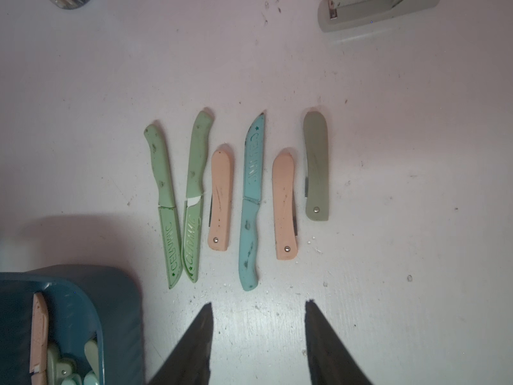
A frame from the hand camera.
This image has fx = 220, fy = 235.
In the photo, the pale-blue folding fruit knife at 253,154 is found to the left of the gripper.
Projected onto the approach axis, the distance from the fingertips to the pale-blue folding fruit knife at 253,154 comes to 15.9 cm.
